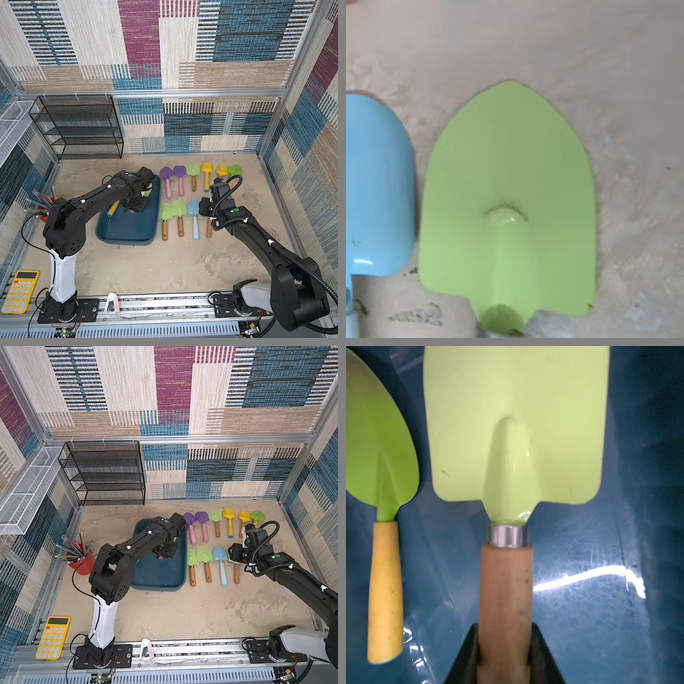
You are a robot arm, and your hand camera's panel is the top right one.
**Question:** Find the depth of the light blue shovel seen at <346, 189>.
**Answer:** Approx. 19.1 cm.

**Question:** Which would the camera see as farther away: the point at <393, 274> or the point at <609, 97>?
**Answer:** The point at <609, 97>.

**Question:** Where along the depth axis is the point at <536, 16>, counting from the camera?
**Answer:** Approx. 22.7 cm.

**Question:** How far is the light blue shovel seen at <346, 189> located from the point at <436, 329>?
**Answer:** Approx. 7.4 cm.

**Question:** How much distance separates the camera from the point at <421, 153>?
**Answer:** Approx. 21.6 cm.

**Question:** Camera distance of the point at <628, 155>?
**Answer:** Approx. 22.1 cm.

